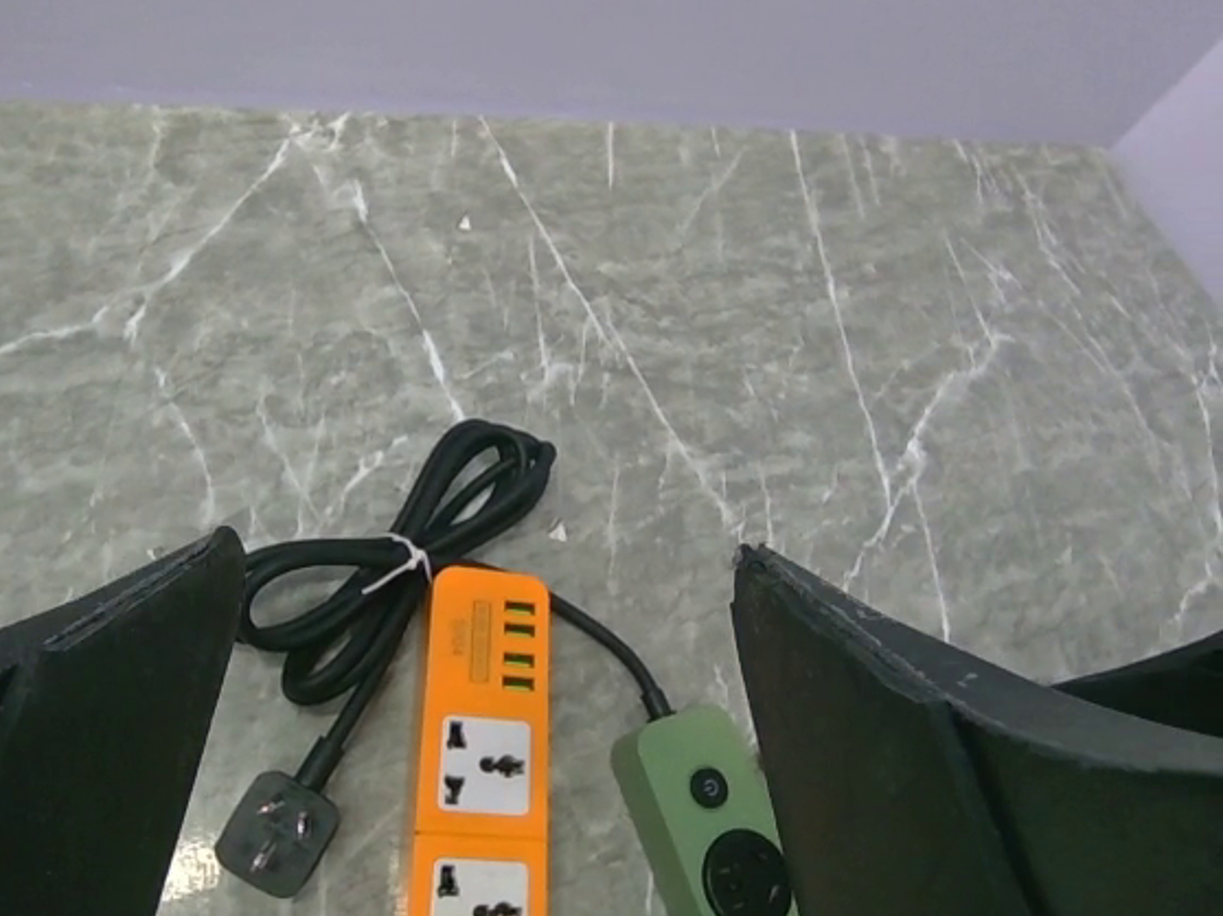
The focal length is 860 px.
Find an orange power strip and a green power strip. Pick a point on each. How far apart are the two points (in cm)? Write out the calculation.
Orange power strip: at (474, 914), depth ~ 29.0 cm
Green power strip: at (693, 792), depth ~ 33.2 cm
Offset across the image ~ 8.7 cm
Depth offset = 33.2 - 29.0 = 4.2 cm
Straight-line distance = sqrt(offset across the image**2 + depth offset**2) = sqrt(8.7**2 + 4.2**2) = 9.7 cm
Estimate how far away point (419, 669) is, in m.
0.341
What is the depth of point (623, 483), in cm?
43.3
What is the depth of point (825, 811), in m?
0.104
